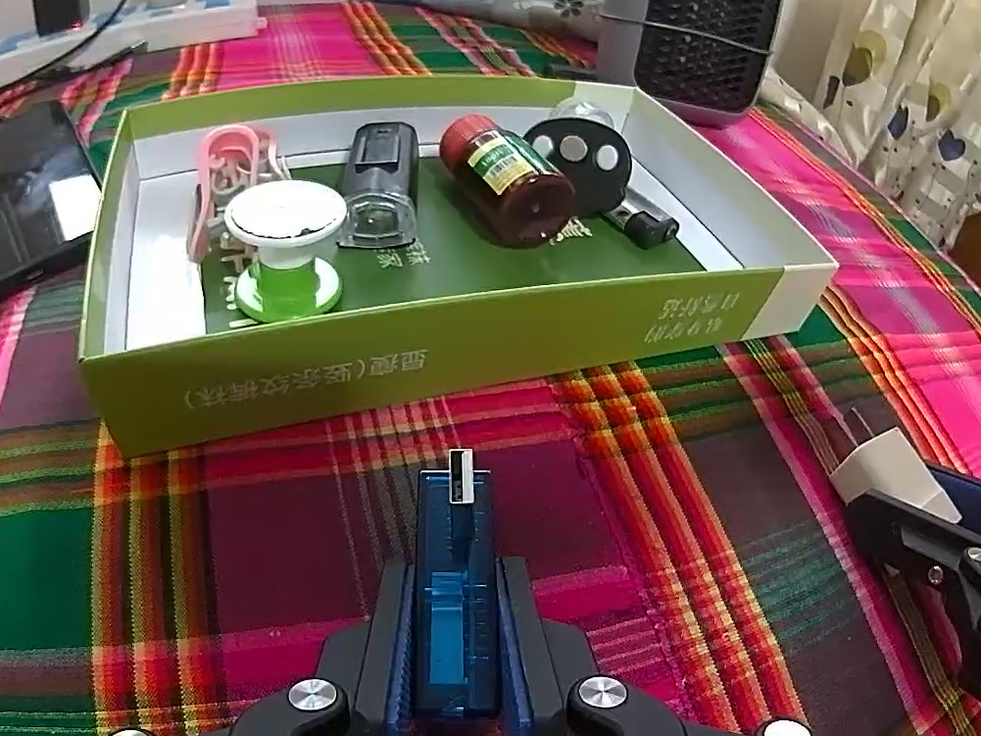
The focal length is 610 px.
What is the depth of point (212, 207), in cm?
17.8
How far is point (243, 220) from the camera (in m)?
0.150
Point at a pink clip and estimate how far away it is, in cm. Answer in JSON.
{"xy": [229, 171], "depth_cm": 18.0}
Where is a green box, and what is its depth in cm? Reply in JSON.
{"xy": [430, 363], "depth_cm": 15.0}
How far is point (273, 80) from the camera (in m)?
0.294
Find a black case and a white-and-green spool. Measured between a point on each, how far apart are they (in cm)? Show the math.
Black case: pixel (381, 181), depth ≈ 18.9 cm
White-and-green spool: pixel (288, 245), depth ≈ 14.8 cm
Gap across the image ≈ 3.9 cm
Depth gap = 18.9 − 14.8 = 4.1 cm
Total distance = √(gap across the image² + depth gap²) = √(3.9² + 4.1²) = 5.7 cm
